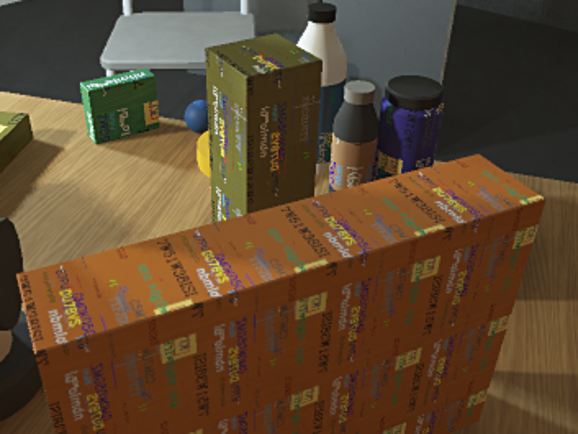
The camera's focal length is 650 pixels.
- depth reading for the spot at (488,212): 36.6 centimetres
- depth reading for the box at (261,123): 53.1 centimetres
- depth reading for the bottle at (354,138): 66.9 centimetres
